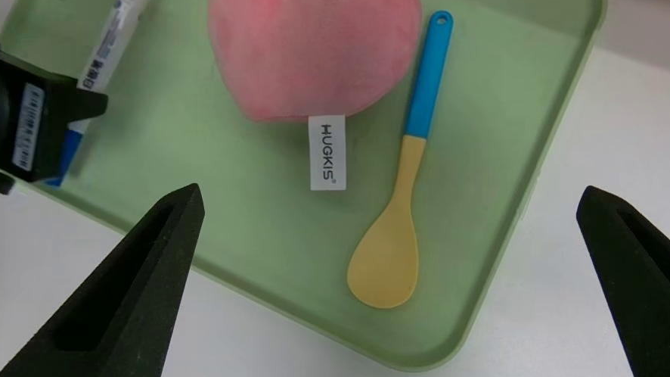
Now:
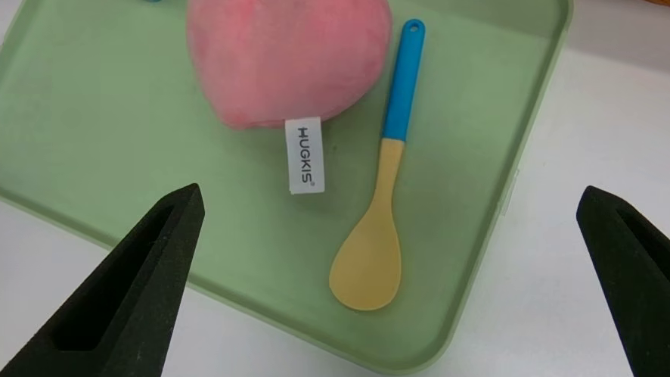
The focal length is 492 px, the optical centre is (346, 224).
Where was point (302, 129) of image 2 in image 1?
[325, 125]
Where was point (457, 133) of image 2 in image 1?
[479, 132]
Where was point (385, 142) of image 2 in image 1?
[406, 139]
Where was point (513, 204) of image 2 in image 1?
[533, 206]
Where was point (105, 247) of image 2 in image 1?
[119, 232]
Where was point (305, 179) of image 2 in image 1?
[326, 176]
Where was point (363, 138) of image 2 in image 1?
[384, 132]
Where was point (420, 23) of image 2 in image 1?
[448, 14]
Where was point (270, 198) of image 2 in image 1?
[288, 190]
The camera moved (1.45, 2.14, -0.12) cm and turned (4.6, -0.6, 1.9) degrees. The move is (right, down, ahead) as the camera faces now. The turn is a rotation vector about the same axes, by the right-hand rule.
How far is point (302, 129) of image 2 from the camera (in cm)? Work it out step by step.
Same point in image 1: (325, 125)
Lens distortion: small
With the camera's turn undone = (325, 125) rotated by (-4.6, 0.6, -1.9) degrees = (328, 166)
Shift in y = 166 - 129 = 37 px
Pixels from centre = 166 - 224 = -58 px
Depth = (focal length * move down - pixels from centre * move ahead) / shift = (492 * 2.14 - (-58) * (-0.12)) / 37 = (1052.88 - 6.96) / 37 = 1045.92 / 37 = 28.3 cm
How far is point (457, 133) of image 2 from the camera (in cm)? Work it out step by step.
Same point in image 1: (479, 132)
Lens distortion: small
With the camera's turn undone = (479, 132) rotated by (-4.6, 0.6, -1.9) degrees = (480, 168)
Shift in y = 168 - 133 = 35 px
Pixels from centre = 168 - 224 = -56 px
Depth = (focal length * move down - pixels from centre * move ahead) / shift = (492 * 2.14 - (-56) * (-0.12)) / 35 = (1052.88 - 6.72) / 35 = 1046.16 / 35 = 29.9 cm
